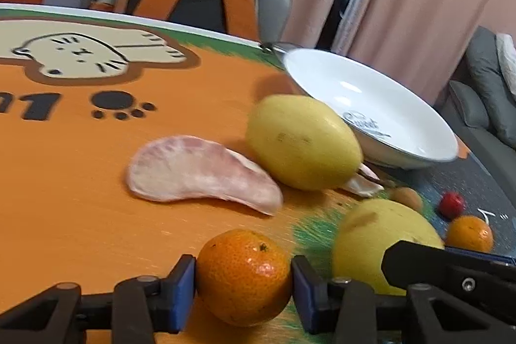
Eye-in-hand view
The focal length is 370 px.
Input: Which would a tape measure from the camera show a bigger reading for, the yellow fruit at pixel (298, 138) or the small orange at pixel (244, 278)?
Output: The yellow fruit.
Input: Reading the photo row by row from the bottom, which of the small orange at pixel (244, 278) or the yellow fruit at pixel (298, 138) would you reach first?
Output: The small orange.
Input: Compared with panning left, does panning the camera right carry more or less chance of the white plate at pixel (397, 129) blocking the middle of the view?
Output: More.
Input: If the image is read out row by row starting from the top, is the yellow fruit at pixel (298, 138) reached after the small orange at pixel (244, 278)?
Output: No.
